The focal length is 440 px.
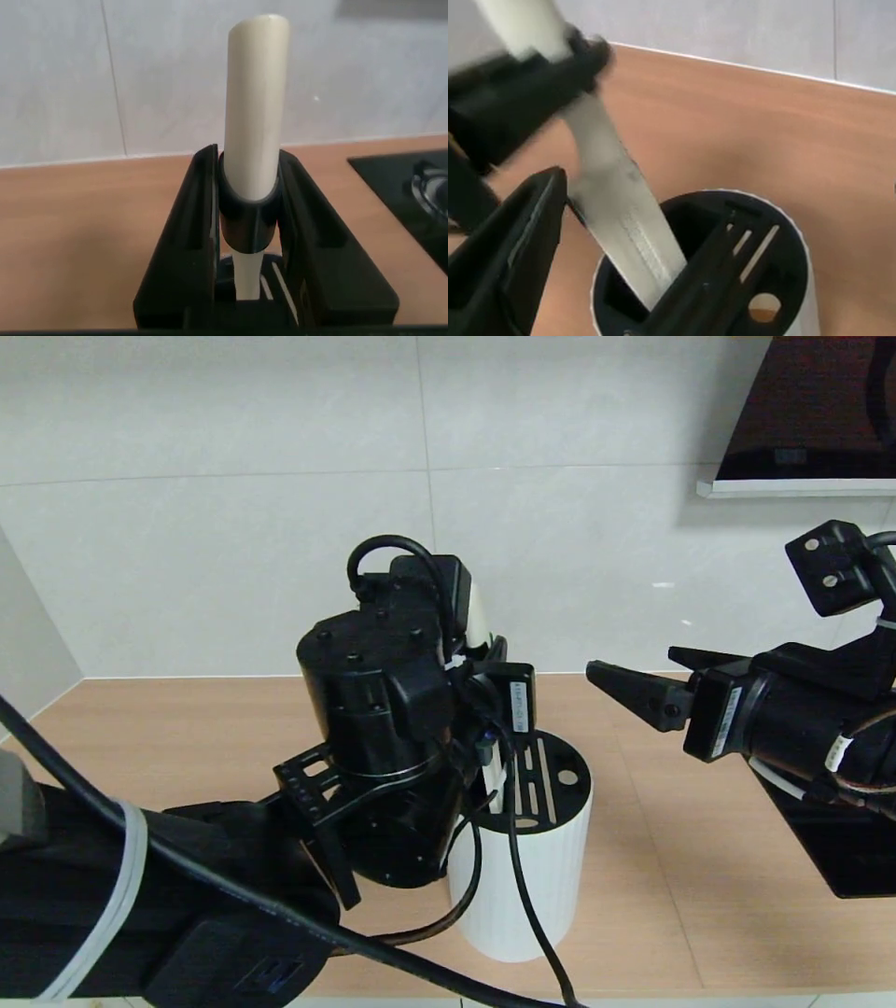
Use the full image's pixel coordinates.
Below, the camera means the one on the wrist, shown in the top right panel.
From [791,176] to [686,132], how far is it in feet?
0.698

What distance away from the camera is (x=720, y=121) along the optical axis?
0.753 metres

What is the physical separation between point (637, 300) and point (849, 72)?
1.776 ft

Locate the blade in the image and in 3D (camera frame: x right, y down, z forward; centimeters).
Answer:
(615,203), at (-3.2, 2.1, 25.4)

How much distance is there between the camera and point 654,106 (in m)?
0.843

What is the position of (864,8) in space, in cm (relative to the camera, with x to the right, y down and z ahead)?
(26.5, -21.9, 60.2)

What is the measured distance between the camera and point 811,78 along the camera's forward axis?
746mm

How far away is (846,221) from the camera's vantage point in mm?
533

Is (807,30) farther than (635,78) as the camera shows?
No

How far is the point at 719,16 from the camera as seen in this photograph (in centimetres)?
78.1

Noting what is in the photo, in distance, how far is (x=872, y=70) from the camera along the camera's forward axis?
0.656 m

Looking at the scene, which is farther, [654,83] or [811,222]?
[654,83]

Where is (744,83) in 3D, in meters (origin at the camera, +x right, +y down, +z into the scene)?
(0.133, -0.153, 0.803)

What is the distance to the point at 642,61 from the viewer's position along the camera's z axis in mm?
963

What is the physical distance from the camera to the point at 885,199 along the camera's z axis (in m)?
0.537

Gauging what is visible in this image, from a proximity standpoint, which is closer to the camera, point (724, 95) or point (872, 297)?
point (872, 297)

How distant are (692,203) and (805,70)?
0.491m

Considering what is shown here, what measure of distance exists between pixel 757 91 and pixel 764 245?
0.523 metres
